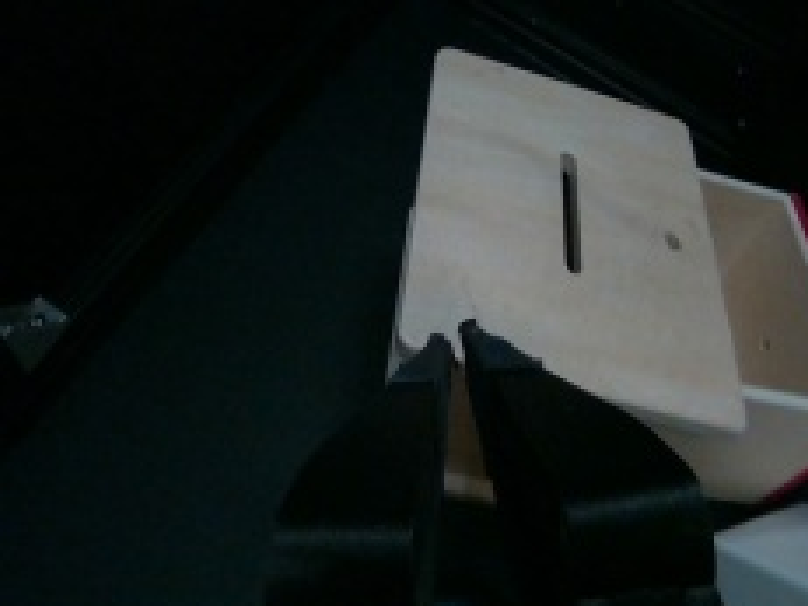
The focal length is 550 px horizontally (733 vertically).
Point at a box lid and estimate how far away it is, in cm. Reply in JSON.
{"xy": [564, 222], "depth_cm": 24.2}
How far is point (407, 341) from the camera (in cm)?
20.1
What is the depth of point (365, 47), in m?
0.471
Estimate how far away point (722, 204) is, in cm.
29.9
